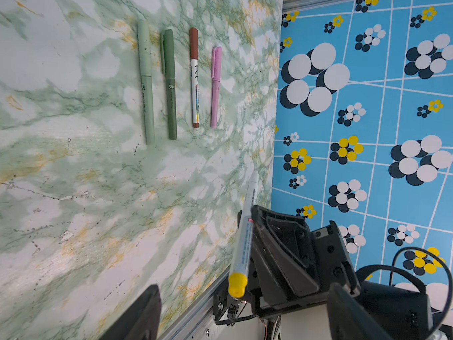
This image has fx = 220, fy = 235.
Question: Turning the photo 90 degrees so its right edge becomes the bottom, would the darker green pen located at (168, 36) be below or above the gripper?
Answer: Above

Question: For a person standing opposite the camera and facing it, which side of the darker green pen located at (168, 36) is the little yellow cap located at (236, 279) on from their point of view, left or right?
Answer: Left

